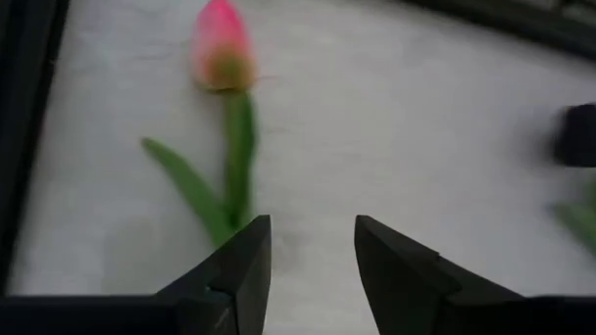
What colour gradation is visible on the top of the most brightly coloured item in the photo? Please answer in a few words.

Pink fading to yellowish-green at the base

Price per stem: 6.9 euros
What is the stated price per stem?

The stated price is 6.9 euros per stem.

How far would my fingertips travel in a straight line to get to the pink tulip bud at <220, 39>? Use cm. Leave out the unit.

10.8

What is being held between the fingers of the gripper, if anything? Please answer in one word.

Nothing

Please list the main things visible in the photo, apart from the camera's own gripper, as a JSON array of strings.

["tulip with a stem and leaf", "pale surface", "dark object at the right edge", "green object at the right edge"]

